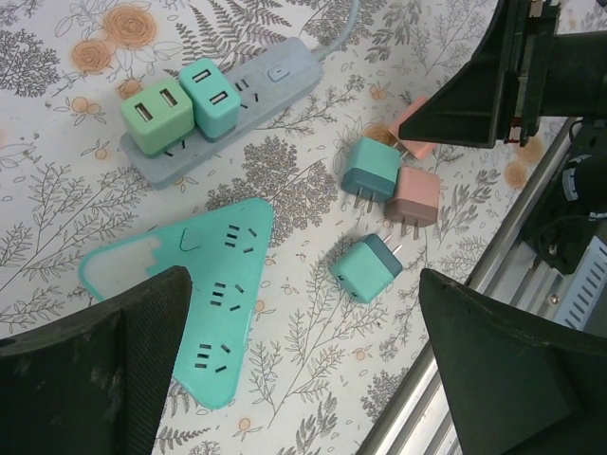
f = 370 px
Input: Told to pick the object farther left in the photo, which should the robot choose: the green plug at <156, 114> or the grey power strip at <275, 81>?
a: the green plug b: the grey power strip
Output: a
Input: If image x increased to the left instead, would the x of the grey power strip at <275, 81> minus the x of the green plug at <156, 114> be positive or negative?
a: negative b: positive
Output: a
